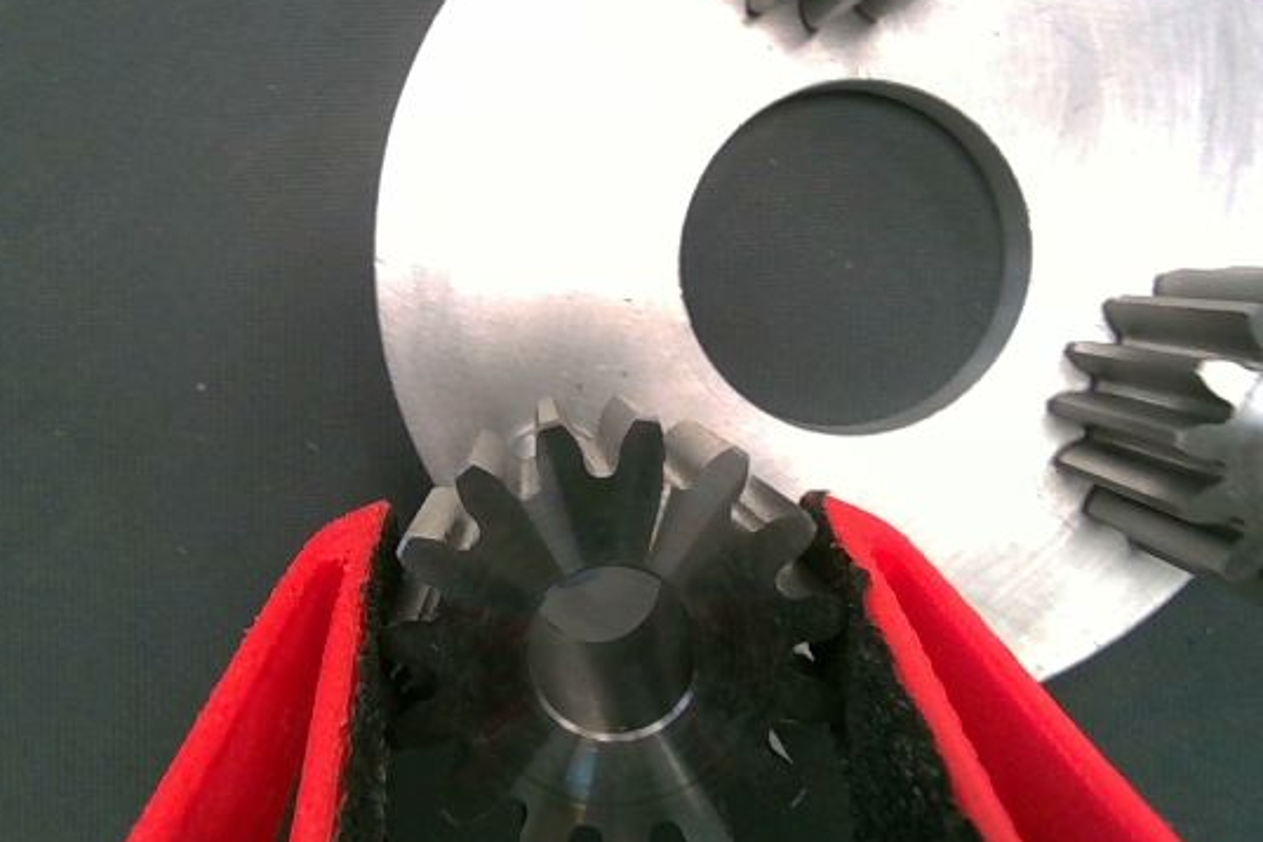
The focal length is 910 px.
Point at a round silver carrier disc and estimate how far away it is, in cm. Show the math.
Position in the image: (586, 76)
Endpoints: (405, 93), (1161, 270)
Size in pixels = sqrt((1161 - 405)^2 + (270 - 93)^2) = 776 px
Real size: about 11.1 cm
Depth = focal length * real size / size in pixels = 910 * 11.1 / 776 = 13.0 cm
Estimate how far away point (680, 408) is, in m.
0.131
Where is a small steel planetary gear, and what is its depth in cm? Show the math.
Position in the image: (544, 633)
Endpoints: (389, 635), (829, 635)
Size in pixels = 829 - 389 = 440 px
Real size: about 4.0 cm
Depth = focal length * real size / size in pixels = 910 * 4.0 / 440 = 8.3 cm
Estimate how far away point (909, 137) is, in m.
0.134
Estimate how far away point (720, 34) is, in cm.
12.7
